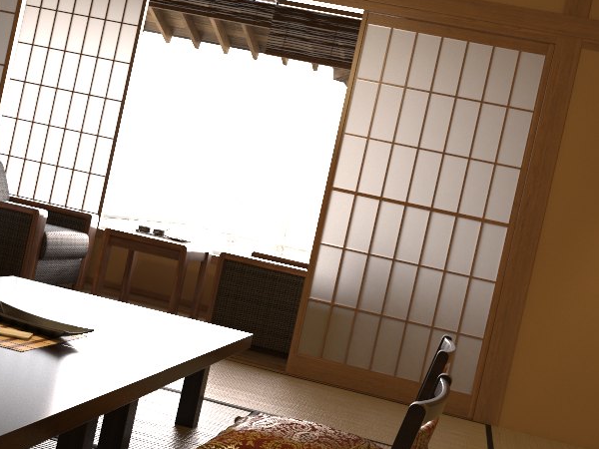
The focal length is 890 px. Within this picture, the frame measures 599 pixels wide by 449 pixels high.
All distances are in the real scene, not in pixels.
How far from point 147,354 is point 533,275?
248cm

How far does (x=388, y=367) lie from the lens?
7650mm

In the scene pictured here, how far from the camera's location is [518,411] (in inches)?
173

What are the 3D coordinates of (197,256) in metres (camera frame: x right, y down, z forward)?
(-0.64, 0.21, 5.59)

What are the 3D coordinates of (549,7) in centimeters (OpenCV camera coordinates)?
(125, -109, 442)

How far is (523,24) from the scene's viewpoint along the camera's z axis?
4422mm

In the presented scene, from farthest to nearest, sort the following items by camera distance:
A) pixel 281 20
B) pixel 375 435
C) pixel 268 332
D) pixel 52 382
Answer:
pixel 281 20 > pixel 268 332 > pixel 375 435 > pixel 52 382

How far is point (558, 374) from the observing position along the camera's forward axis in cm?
436

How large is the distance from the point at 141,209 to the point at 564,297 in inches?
369

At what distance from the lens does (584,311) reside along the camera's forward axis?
4346 mm

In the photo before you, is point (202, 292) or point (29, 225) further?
point (202, 292)

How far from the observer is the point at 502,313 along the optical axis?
441cm

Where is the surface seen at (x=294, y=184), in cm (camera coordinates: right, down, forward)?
(-8, -57, 1255)

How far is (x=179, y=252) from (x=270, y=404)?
174 cm

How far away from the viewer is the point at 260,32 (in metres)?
7.90

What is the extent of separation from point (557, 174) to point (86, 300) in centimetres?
241

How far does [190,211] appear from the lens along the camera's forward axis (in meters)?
12.9

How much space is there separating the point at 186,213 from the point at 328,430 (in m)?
10.2

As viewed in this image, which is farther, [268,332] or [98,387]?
[268,332]

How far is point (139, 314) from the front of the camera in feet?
10.5

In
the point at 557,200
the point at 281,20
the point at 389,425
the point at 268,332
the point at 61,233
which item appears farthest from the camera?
the point at 281,20

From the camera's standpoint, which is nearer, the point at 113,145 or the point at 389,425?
the point at 389,425

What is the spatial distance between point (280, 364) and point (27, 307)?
2.19 meters
